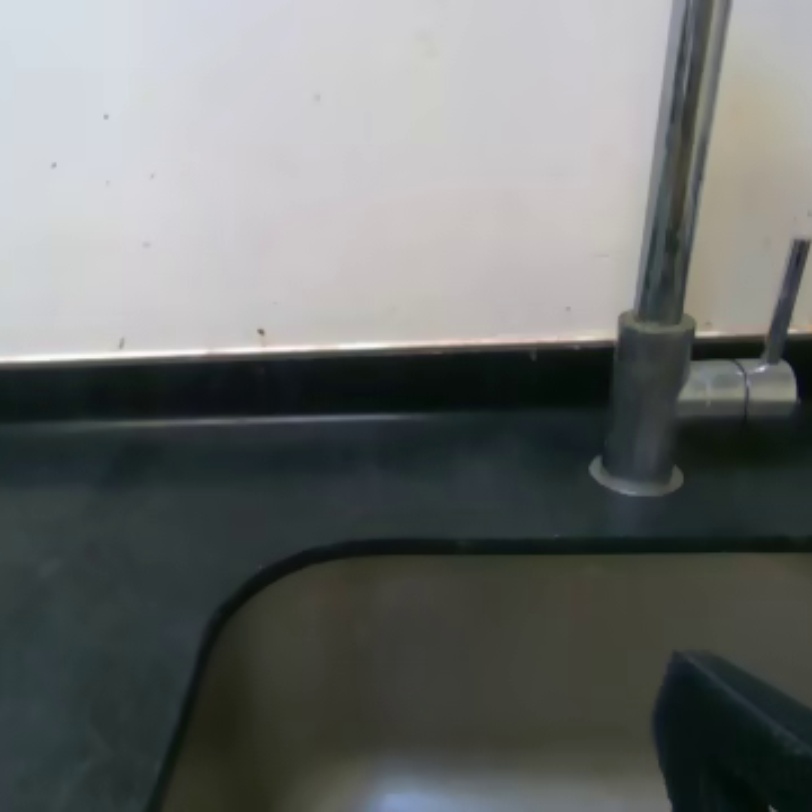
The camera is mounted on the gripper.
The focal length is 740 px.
axial distance tip to the faucet seen at [673, 249]: 276 millimeters
the faucet seen at [673, 249] left/right of gripper: right
